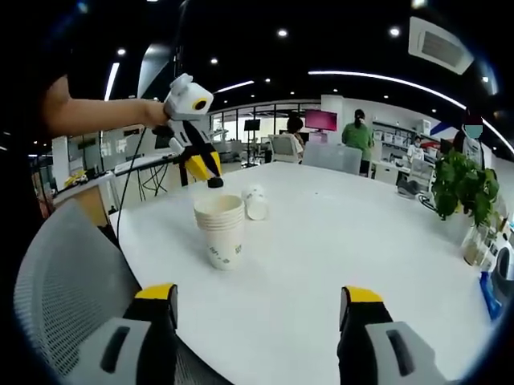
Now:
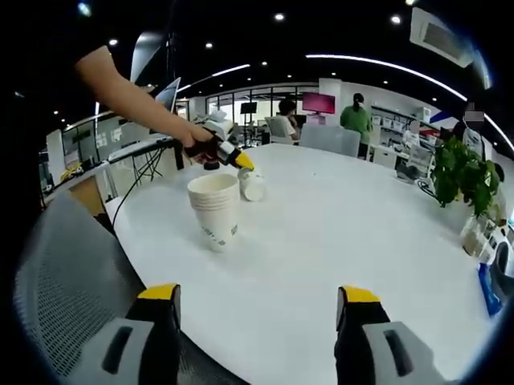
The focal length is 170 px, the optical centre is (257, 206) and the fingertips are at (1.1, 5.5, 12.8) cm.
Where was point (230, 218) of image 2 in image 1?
[234, 238]
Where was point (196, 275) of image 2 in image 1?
[199, 290]
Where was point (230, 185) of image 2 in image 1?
[235, 207]
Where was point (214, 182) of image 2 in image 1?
[220, 203]
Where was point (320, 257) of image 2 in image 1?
[321, 273]
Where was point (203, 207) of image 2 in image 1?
[208, 227]
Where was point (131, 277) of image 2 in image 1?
[135, 289]
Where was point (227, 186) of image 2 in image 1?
[233, 207]
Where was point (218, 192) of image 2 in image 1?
[224, 213]
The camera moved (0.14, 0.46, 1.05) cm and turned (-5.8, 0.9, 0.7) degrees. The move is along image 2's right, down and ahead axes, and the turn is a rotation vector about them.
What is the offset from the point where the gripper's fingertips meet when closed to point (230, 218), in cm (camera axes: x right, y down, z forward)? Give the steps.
Match in image 1: (234, 238)
Lens distortion: small
Without the rotation = (234, 238) rotated by (5.8, -0.9, -0.7) degrees = (232, 221)
Disparity in y = 221 − 218 = 3 px, too small to triangulate
Depth by eye ≈ 23.0 cm
Right of the camera = (x − centre x) × depth / focal length = (230 − 257) × 23.0 / 170 = -3.7 cm
Down from the camera = (y − centre y) × depth / focal length = (218 − 206) × 23.0 / 170 = 1.6 cm
Offset = (right, down, depth) − fingertips = (-3.7, 1.6, 23.0) − (1.1, 5.5, 12.8) = (-4.8, -3.9, 10.2) cm
Would closing now pinch that exact spot? no
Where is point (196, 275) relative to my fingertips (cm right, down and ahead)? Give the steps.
Match in image 1: (199, 290)
Lens distortion: too large to triangulate
Depth by eye ≈ 21.9 cm
Right of the camera ≈ -8.9 cm
Down from the camera ≈ 10.0 cm
Offset = (right, down, depth) − fingertips = (-8.9, 10.0, 21.9) − (1.1, 5.5, 12.8) = (-10.0, 4.5, 9.1) cm
Would closing now pinch that exact spot? no
